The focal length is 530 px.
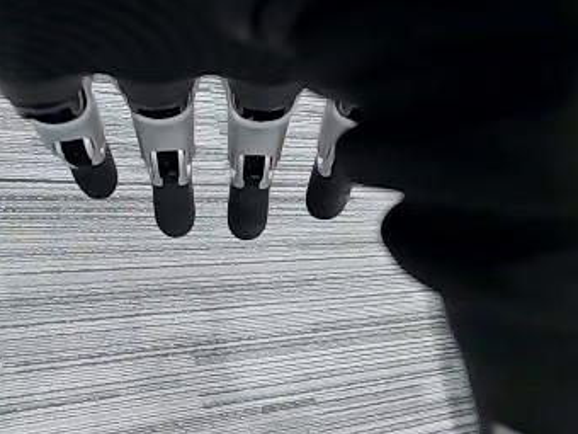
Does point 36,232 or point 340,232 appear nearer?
point 36,232

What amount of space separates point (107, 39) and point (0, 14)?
0.014m

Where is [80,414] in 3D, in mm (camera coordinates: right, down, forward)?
(-230, 218, 541)

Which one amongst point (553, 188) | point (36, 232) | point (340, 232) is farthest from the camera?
point (340, 232)

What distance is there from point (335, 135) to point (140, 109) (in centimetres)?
4.6

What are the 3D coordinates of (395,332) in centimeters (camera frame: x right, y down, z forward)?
(15.1, 16.8, 76.7)

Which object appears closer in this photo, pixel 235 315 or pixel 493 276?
pixel 493 276

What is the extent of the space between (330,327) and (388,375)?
0.373 ft

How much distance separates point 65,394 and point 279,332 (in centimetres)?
27.5

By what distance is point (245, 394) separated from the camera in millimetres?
635

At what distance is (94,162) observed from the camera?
0.143m

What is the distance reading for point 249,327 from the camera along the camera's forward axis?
660mm

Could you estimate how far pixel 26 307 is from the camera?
21.60 inches

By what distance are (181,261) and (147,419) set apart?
0.193m

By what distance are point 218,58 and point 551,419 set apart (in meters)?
0.065

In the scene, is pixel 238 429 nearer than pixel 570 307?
No

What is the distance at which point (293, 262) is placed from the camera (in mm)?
714

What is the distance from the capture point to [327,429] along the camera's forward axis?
0.677 m

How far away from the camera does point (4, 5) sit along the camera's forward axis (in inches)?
2.77

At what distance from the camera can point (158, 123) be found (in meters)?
0.132

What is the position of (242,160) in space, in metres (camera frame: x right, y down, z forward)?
(-0.014, -0.016, 0.153)

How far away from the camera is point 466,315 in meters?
0.067

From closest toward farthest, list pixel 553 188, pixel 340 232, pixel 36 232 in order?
pixel 553 188
pixel 36 232
pixel 340 232
